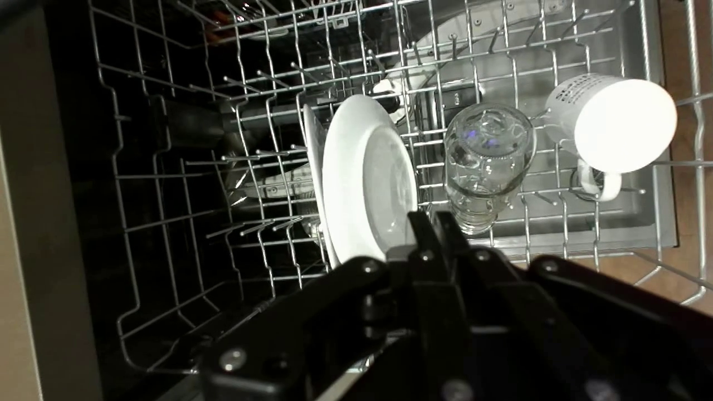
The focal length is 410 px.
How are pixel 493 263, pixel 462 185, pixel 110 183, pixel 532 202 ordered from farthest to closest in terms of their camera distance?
pixel 532 202, pixel 110 183, pixel 462 185, pixel 493 263

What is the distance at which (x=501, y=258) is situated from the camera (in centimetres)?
12.7

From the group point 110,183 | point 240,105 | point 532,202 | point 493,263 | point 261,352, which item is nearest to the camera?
point 261,352

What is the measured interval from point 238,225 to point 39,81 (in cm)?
31.6

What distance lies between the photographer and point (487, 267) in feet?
0.406

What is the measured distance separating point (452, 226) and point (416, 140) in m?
0.357

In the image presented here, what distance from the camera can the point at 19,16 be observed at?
25.3 cm

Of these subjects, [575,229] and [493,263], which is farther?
[575,229]

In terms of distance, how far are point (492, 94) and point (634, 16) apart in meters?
0.155

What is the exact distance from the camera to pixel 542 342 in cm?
8.3

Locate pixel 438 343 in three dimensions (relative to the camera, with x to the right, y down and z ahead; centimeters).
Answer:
(1.6, 2.9, 8.2)

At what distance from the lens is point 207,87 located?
55.7 centimetres

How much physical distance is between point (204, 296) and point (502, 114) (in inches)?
16.85

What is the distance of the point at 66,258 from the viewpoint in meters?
0.267

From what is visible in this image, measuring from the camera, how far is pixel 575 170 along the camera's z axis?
0.461 m

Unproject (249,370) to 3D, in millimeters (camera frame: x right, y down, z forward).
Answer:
(-22, 34, 83)

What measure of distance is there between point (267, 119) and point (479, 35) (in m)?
0.277

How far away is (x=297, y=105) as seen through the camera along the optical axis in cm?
50.0

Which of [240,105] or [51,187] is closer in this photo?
[51,187]

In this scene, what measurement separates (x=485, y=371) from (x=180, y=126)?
0.479m

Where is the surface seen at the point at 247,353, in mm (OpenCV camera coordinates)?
(-24, 32, 87)

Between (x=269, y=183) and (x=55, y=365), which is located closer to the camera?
(x=55, y=365)

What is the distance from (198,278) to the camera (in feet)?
1.767
